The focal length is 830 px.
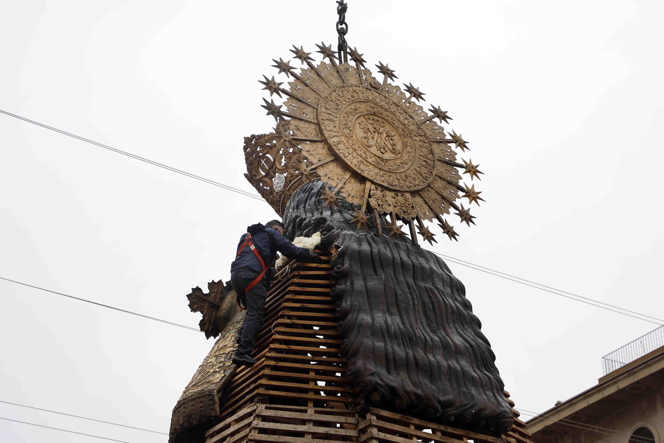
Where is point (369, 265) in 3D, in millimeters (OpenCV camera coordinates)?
(507, 594, 11109)

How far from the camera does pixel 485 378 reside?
1073 cm

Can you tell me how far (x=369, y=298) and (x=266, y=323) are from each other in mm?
1410

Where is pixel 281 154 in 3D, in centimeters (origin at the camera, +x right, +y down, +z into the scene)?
(-77, -102, 1262)

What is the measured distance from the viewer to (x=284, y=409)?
31.3 feet

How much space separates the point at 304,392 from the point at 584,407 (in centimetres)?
1054

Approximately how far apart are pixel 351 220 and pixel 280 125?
169 centimetres

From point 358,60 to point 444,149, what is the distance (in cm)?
196

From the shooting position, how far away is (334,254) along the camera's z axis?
37.2 ft

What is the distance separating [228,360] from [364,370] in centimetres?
206

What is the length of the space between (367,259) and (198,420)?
3047 mm

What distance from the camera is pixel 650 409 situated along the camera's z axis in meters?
17.4

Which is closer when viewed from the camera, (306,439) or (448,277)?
(306,439)

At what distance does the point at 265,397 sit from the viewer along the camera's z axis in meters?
9.70

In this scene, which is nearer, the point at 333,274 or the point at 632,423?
the point at 333,274

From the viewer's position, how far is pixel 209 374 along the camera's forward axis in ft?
35.4

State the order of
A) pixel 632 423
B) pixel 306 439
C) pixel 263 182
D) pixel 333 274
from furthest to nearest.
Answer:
pixel 632 423 → pixel 263 182 → pixel 333 274 → pixel 306 439

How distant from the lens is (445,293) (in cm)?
1155

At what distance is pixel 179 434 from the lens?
10.7m

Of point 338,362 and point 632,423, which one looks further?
point 632,423

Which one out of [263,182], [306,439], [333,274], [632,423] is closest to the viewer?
[306,439]

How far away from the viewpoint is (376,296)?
10.8 m

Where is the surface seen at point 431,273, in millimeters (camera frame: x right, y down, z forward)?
(1397, 728, 11609)
